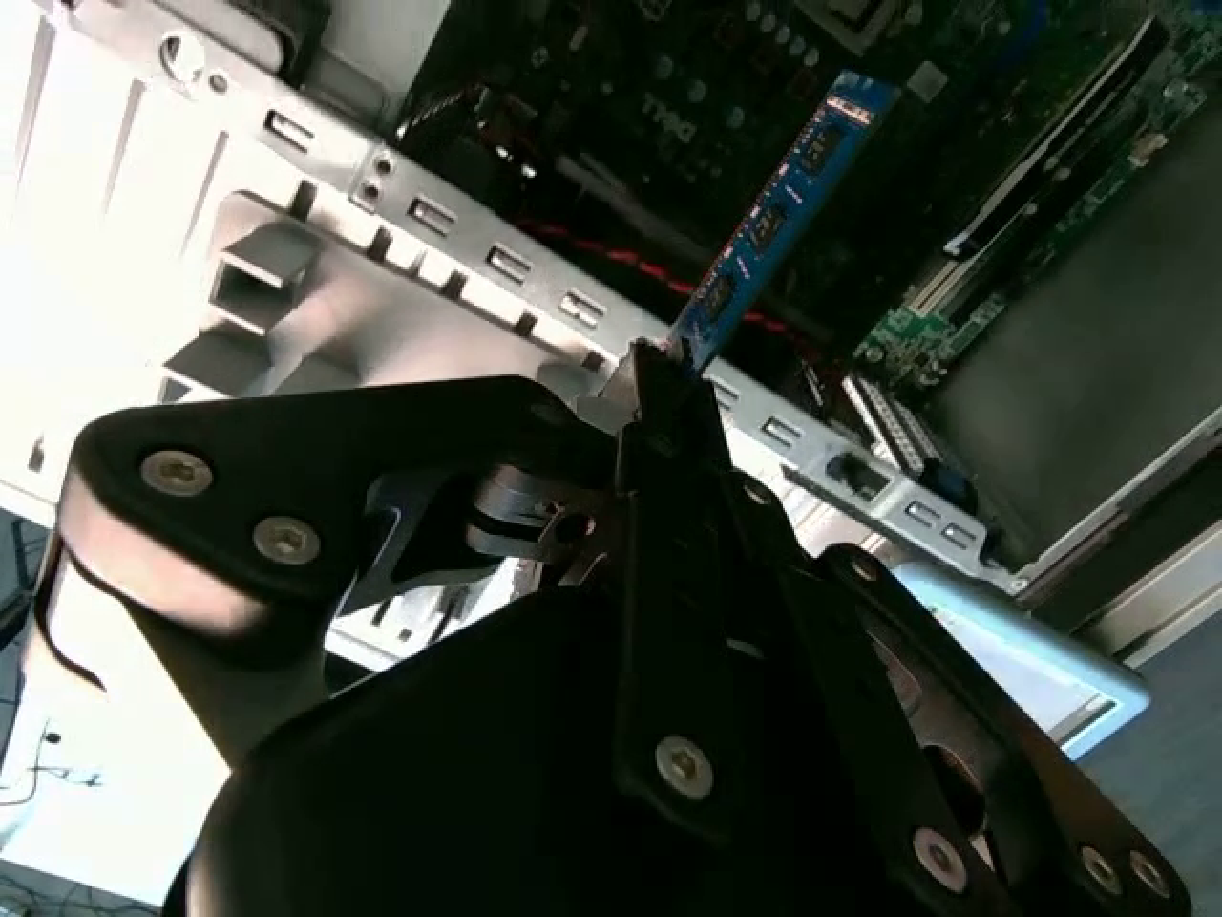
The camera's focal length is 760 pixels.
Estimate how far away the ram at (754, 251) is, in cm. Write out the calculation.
Actual span ≈ 6.1 cm
Edges: (689, 346), (873, 78)
Apparent span = √((873 - 689)² + (346 - 78)²) = 325 px
Depth = focal length · actual span / apparent span = 760 · 6.1 / 325 = 14.3 cm
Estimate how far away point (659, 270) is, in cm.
20.2
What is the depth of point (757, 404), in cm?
21.0
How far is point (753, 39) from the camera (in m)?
0.30
